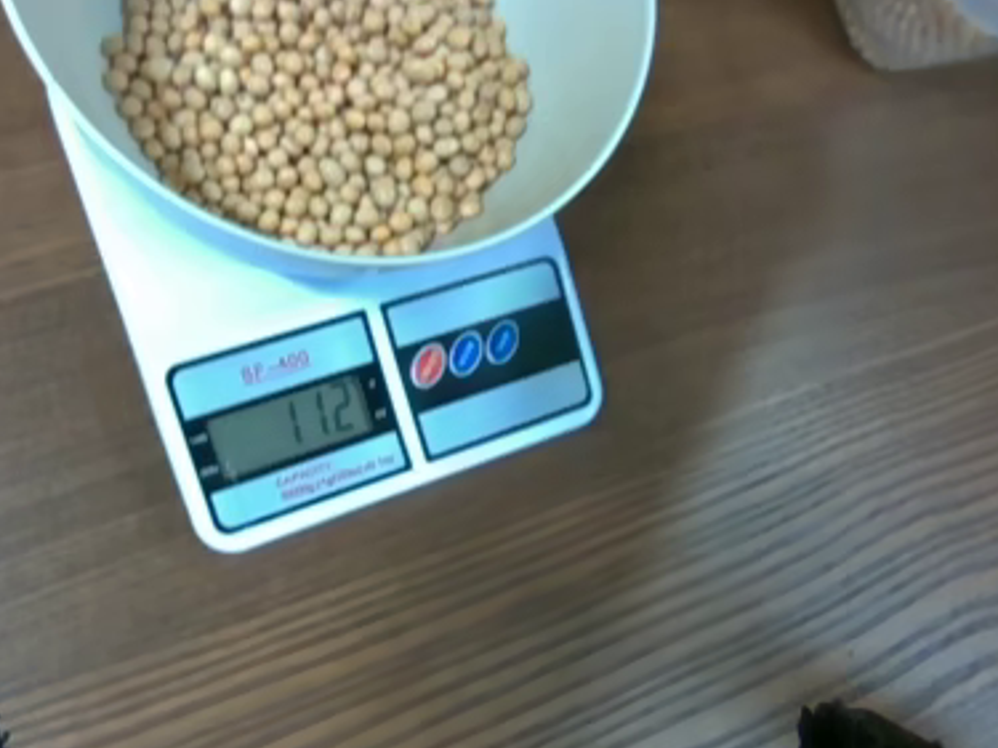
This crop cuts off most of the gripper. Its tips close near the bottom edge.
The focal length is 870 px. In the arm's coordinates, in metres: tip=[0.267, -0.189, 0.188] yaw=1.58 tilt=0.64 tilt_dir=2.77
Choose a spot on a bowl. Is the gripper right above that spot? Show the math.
Bowl: at (576, 1)
Spot straight below the gripper: (261, 612)
Offset right in the image ~ 0.080 m
Offset up in the image ~ 0.185 m
Image right, in the arm's axes = (cos(yaw), sin(yaw)) = (cos(1.58), sin(1.58)) = (-0.009, 1.000)
Image up, in the arm's axes = (-sin(yaw), cos(yaw)) = (-1.000, -0.009)
Move = offset right * image right + offset up * image up = 0.080 * (-0.009, 1.000) + 0.185 * (-1.000, -0.009) = (-0.186, 0.078) m
New position = tip + move = (0.267, -0.189) + (-0.186, 0.078) = (0.081, -0.111) m
Length of the move = sqrt((-0.186)**2 + 0.078**2) = 0.202 m
Lined up (within 0.02 m)? 0.202 >= 0.02, so no
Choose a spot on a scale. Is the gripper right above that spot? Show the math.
Scale: at (347, 387)
Spot straight below the gripper: (261, 612)
Offset right in the image ~ 0.025 m
Offset up in the image ~ 0.075 m
Image right, in the arm's axes = (cos(yaw), sin(yaw)) = (cos(1.58), sin(1.58)) = (-0.009, 1.000)
Image up, in the arm's axes = (-sin(yaw), cos(yaw)) = (-1.000, -0.009)
Move = offset right * image right + offset up * image up = 0.025 * (-0.009, 1.000) + 0.075 * (-1.000, -0.009) = (-0.075, 0.024) m
New position = tip + move = (0.267, -0.189) + (-0.075, 0.024) = (0.192, -0.165) m
Length of the move = sqrt((-0.075)**2 + 0.024**2) = 0.079 m
Lined up (within 0.02 m)? 0.079 >= 0.02, so no
